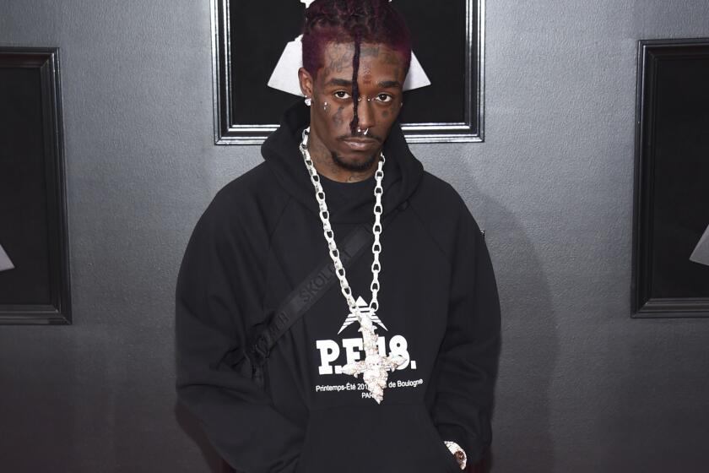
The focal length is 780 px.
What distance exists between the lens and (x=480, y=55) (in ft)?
7.73

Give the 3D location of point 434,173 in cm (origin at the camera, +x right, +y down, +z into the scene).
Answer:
(25, -19, 240)

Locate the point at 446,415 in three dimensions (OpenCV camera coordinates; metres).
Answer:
(0.18, 0.35, 1.54)

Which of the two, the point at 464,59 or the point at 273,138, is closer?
the point at 273,138

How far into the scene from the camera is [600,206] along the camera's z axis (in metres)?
2.43

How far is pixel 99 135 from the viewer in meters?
2.37

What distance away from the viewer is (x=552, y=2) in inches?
92.7

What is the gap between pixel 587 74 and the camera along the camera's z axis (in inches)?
93.7

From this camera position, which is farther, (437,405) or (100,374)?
(100,374)

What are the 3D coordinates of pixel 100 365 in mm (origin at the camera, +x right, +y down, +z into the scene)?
(-797, 404, 2445)

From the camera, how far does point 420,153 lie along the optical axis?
7.84 ft

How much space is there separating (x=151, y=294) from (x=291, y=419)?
3.60 feet

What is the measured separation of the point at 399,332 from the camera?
4.91 ft

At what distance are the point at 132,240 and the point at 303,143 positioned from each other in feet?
3.39

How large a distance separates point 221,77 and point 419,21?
0.62 m

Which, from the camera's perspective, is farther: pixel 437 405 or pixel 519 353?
pixel 519 353

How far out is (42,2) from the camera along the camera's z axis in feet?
7.61

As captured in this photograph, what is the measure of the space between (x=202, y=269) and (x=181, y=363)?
18 cm

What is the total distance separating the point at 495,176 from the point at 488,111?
20 centimetres

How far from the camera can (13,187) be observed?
94.3 inches

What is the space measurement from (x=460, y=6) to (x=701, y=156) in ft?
2.90
